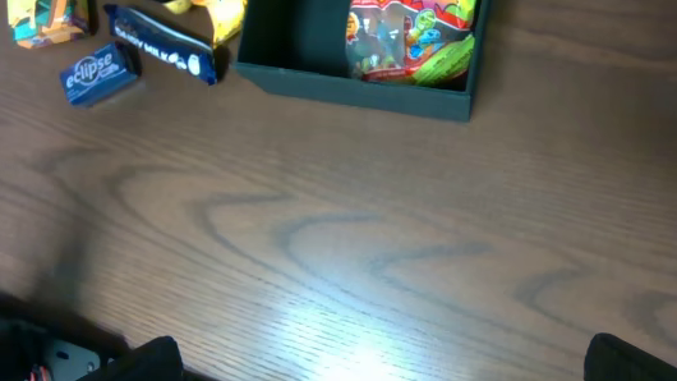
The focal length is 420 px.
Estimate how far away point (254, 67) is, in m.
0.338
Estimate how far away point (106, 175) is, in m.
0.452
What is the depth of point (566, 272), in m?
0.364
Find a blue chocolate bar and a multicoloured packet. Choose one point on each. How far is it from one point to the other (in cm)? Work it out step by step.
Blue chocolate bar: at (104, 72), depth ≈ 43.2 cm
Multicoloured packet: at (46, 8), depth ≈ 43.6 cm
Difference across the image ≈ 9.4 cm
Depth difference = 43.6 − 43.2 = 0.4 cm
Straight-line distance = √(difference across the image² + depth difference²) = √(9.4² + 0.4²) = 9.4 cm
